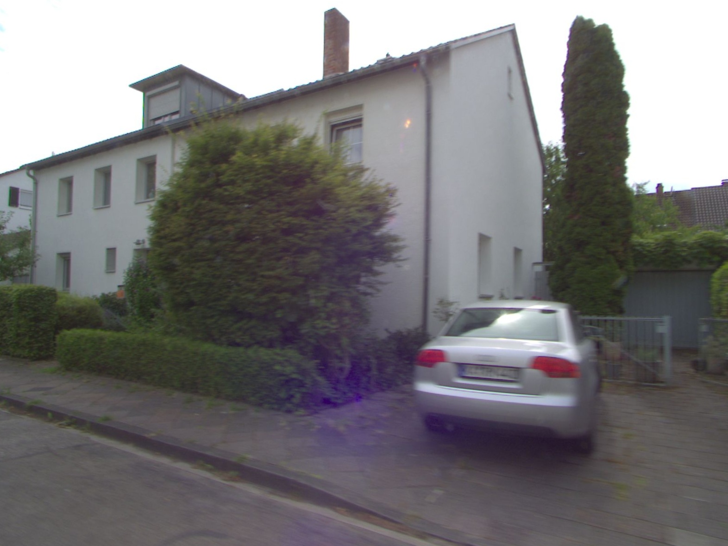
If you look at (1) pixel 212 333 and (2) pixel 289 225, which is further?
(1) pixel 212 333

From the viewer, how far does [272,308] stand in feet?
20.3

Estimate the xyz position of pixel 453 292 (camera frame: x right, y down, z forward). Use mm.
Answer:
(1787, 374, 9031)

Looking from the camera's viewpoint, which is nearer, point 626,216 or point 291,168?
point 291,168

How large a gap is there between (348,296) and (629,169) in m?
8.93

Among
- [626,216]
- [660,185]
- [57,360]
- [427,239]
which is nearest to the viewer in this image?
[427,239]

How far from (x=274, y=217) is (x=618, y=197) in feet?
29.0

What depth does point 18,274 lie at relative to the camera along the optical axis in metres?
15.9

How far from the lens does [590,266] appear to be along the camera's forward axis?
11.1 meters

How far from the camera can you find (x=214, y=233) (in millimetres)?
6378

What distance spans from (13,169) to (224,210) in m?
30.4

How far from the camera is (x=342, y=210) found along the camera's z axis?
226 inches

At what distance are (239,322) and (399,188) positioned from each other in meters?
4.63

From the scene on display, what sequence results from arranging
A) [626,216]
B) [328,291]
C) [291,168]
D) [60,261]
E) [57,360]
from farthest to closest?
[60,261] > [626,216] > [57,360] > [291,168] > [328,291]

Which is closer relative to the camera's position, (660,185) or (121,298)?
(121,298)

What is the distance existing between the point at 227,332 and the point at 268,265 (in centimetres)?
122

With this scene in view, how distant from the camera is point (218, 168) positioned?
6.88 meters

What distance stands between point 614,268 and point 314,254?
326 inches

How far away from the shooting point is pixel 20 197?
2918 cm

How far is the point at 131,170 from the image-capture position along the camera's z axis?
14600 mm

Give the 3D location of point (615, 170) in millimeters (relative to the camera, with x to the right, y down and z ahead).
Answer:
(6210, -2430, 11199)

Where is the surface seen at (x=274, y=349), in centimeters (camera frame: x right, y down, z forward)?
(-120, 99, 614)

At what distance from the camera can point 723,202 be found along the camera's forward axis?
118 ft
